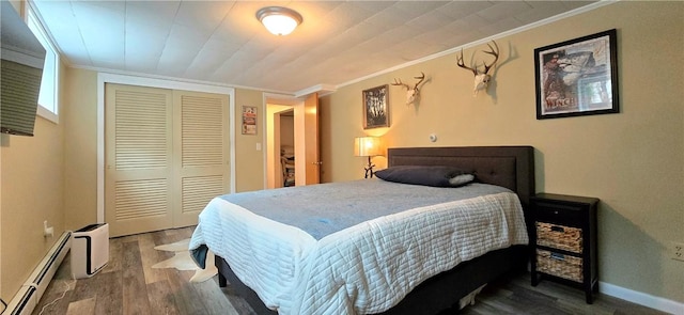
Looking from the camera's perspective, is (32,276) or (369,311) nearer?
(369,311)

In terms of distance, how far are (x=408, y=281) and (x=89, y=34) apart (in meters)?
3.14

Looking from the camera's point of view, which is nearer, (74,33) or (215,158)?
(74,33)

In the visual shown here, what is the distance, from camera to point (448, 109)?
3.01 meters

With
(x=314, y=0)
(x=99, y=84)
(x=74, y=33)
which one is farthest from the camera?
(x=99, y=84)

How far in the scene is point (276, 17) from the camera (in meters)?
2.05

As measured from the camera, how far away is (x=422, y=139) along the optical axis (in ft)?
10.8

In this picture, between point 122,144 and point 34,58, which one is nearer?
point 34,58

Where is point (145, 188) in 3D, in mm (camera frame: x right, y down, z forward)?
(-2552, 403, 3770)

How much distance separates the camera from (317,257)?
111 cm

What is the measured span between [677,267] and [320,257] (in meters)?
2.29

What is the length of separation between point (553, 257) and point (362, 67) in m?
2.64

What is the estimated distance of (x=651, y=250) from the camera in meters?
1.89

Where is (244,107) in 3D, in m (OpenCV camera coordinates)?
(-1.50, -0.77, 4.46)

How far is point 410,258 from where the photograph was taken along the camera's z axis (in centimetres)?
136

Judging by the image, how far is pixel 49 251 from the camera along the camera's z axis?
2510 millimetres

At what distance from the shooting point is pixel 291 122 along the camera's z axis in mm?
7969

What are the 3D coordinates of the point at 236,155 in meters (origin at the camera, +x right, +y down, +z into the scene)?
(-1.60, -0.03, 4.41)

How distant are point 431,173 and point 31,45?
2.68 m

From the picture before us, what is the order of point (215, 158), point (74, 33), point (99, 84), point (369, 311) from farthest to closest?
point (215, 158), point (99, 84), point (74, 33), point (369, 311)

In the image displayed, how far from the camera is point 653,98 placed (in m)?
1.85

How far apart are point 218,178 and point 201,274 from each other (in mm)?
2142

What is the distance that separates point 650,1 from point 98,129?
17.0 feet
